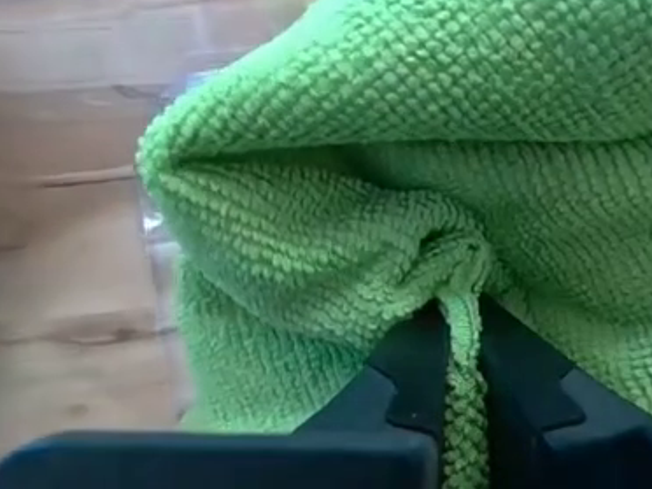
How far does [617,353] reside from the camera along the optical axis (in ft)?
0.31

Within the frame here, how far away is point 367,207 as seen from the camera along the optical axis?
0.315 feet

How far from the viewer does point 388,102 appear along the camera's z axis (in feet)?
0.27

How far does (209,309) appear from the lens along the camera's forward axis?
10.8cm

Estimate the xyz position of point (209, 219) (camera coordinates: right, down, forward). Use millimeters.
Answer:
(-18, -4, 91)

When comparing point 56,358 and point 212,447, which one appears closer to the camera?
point 212,447

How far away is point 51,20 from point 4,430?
13.0cm

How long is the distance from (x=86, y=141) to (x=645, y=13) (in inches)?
6.23

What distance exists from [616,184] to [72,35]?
0.523ft

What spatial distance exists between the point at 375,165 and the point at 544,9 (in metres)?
0.04

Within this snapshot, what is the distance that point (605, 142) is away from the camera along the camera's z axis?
0.09 m

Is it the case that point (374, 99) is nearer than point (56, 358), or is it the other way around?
point (374, 99)

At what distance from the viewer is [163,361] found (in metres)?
0.19

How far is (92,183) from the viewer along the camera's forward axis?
183 mm

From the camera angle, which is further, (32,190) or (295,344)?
(32,190)

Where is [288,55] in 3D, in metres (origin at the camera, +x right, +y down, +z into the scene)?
(-0.005, -0.028, 0.085)

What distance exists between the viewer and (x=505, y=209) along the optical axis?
0.311 ft

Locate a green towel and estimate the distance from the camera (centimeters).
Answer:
(575, 167), 8.8 centimeters
